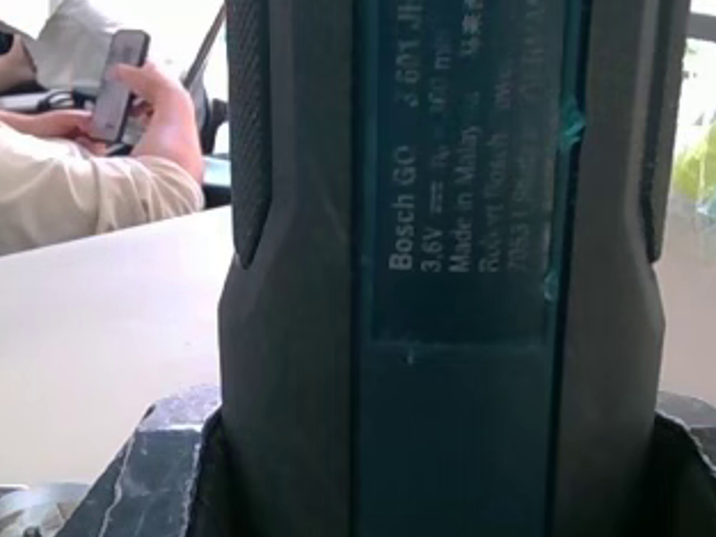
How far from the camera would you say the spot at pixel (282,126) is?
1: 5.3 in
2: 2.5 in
2
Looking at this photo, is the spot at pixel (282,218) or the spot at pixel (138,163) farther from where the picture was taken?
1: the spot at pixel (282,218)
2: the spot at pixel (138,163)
2
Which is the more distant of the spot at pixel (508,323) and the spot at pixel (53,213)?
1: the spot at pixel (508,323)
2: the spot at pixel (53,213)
2
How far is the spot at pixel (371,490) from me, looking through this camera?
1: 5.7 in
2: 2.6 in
2
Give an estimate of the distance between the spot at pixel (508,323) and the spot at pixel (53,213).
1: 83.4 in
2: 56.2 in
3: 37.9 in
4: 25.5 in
3
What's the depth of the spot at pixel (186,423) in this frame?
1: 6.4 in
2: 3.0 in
2
